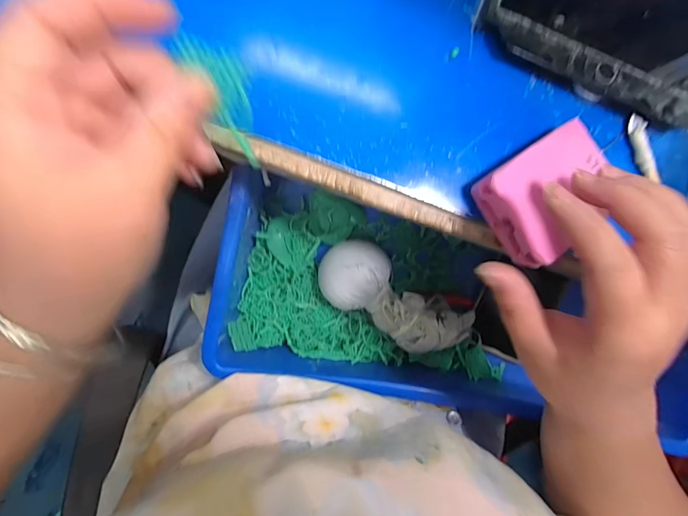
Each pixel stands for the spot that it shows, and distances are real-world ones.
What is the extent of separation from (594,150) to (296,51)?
180 millimetres

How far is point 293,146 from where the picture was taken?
0.217 metres

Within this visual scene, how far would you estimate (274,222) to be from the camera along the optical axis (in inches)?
13.73

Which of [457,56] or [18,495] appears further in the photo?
[18,495]

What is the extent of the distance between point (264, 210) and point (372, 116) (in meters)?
0.163

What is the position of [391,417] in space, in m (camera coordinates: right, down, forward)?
(0.036, 0.121, 0.287)

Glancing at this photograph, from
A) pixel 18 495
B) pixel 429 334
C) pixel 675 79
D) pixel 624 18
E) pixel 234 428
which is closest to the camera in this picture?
pixel 624 18

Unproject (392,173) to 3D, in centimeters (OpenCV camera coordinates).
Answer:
(2.9, -4.9, 22.3)

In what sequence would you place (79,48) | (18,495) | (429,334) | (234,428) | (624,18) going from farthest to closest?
(18,495), (429,334), (234,428), (624,18), (79,48)

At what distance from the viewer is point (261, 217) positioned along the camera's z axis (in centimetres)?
35.1

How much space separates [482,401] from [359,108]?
29.5cm

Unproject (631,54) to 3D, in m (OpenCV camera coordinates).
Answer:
(0.165, -0.117, 0.217)

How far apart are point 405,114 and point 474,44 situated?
62mm

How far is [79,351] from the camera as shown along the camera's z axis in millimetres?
154

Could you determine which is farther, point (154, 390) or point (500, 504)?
point (154, 390)

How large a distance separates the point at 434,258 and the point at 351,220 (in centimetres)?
9.2

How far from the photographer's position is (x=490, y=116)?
0.754 feet

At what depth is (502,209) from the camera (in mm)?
211

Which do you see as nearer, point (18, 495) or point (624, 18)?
point (624, 18)

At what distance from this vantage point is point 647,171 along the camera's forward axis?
0.237 metres

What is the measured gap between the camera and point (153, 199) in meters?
0.141

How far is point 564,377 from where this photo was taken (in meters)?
0.184

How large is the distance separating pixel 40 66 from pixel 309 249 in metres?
0.254
